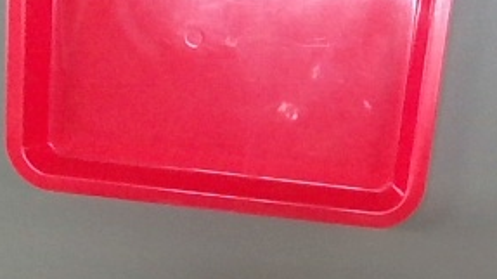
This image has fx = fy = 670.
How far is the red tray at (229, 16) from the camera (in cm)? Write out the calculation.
True span ≈ 33.0 cm
Edge pixels: (8, 4), (441, 59)
Span in pixels = √((441 − 8)² + (59 − 4)²) = 436 px
Distance from the camera = focal length × true span / span in pixels = 670 × 33.0 / 436 = 50.7 cm
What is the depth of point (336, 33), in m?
0.533
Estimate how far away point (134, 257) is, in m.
0.573
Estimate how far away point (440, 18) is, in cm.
50.6
